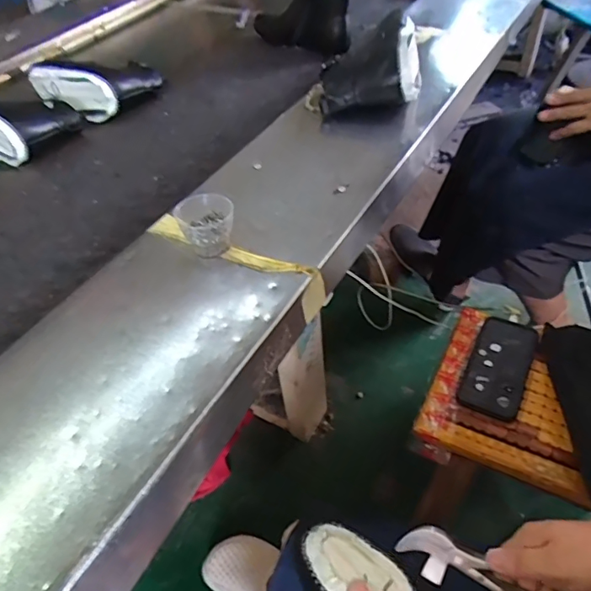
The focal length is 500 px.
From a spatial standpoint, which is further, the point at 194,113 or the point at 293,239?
the point at 194,113

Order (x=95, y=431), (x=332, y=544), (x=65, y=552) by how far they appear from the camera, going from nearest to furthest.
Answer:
(x=65, y=552), (x=95, y=431), (x=332, y=544)

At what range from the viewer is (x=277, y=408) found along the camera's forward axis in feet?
3.70

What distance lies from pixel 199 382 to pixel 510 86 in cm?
267.6

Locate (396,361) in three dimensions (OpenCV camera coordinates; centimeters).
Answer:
(26.9, 17.5, 132.1)

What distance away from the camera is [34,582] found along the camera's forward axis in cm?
35.4

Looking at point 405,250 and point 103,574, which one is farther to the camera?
point 405,250

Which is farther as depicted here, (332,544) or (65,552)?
(332,544)

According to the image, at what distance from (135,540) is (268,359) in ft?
0.63

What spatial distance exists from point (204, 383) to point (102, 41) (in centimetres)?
110.0

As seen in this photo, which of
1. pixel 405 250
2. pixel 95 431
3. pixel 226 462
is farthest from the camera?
pixel 405 250

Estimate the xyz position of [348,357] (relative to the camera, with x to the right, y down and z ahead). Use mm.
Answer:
(143, 165, 1332)

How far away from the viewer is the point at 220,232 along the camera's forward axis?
55.3 cm

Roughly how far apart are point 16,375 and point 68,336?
5.7 cm

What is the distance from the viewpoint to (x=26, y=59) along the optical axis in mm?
1109

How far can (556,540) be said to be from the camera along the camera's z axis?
424mm

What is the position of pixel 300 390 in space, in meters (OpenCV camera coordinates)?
(0.010, 0.181, 0.954)

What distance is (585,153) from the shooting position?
891mm

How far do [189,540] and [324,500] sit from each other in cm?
30.2

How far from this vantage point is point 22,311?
0.59m

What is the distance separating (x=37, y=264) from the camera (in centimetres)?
64.7

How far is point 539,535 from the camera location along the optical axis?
0.43 meters

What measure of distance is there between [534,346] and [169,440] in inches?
21.50
